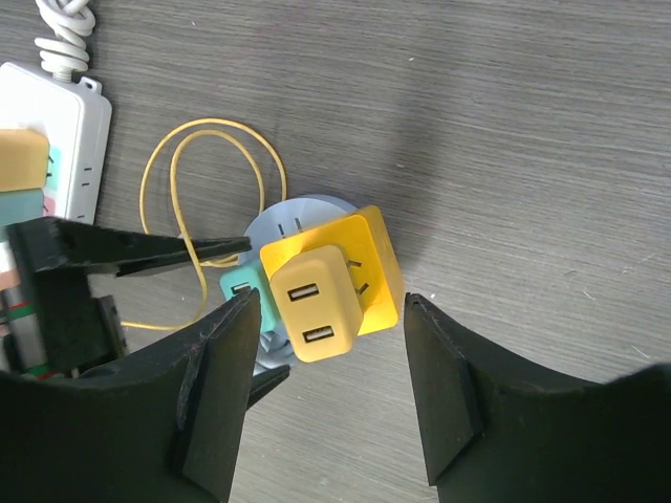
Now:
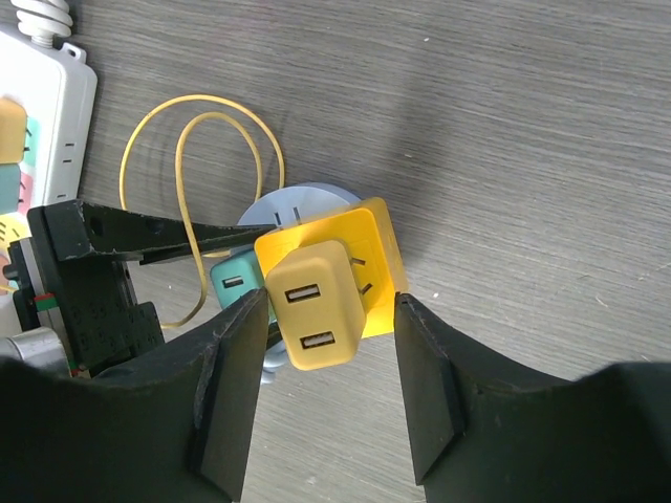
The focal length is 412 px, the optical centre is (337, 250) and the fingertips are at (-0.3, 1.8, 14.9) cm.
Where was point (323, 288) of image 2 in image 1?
[321, 287]
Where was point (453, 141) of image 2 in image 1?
[441, 151]
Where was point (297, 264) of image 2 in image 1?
[297, 267]
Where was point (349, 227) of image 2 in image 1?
[345, 233]
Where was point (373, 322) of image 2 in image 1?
[371, 318]
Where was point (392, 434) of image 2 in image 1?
[399, 432]
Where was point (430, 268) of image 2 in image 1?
[426, 270]
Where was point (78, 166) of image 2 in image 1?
[95, 188]
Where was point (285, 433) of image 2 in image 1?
[296, 435]
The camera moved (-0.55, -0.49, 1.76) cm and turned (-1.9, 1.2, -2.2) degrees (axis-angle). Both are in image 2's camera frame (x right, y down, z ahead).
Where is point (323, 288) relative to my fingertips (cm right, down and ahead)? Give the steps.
In image 1: (321, 287)
Lens distortion: small
Without the rotation = (321, 287) rotated by (1.9, -1.2, 2.2) degrees = (311, 272)
Shift in y = 272 - 288 = -16 px
Pixels from centre = 272 - 250 = 22 px
Depth = (focal length * move down - pixels from centre * move ahead) / shift = (412 * (-0.49) - 22 * 1.76) / (-16) = (-201.88 - 38.72) / (-16) = -240.6 / (-16) = 15.0 cm
Right of the camera = (x - centre x) * depth / focal length = (323 - 337) * 15.0 / 412 = -0.5 cm
Down from the camera = (y - centre y) * depth / focal length = (288 - 250) * 15.0 / 412 = 1.4 cm
Offset = (right, down, depth) - fingertips = (-0.5, 1.4, 15.0) - (-0.3, 1.8, 14.9) = (-0.2, -0.4, 0.1) cm
Between the fingers? yes
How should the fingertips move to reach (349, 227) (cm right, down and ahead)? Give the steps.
In image 1: (345, 233)
Lens distortion: small
Without the rotation = (345, 233) rotated by (1.9, -1.2, 2.2) degrees = (337, 219)
Shift in x = 337 - 349 = -12 px
Pixels from centre = 337 - 337 = 0 px
Depth = (focal length * move right - pixels from centre * move ahead) / shift = (412 * (-0.55) - 0 * 1.76) / (-12) = (-226.6 - 0) / (-12) = -226.6 / (-12) = 18.9 cm
Right of the camera = (x - centre x) * depth / focal length = (349 - 337) * 18.9 / 412 = 0.6 cm
Down from the camera = (y - centre y) * depth / focal length = (227 - 250) * 18.9 / 412 = -1.1 cm
Offset = (right, down, depth) - fingertips = (0.6, -1.1, 18.9) - (-0.3, 1.8, 14.9) = (0.9, -2.9, 4.0) cm
Between the fingers? no
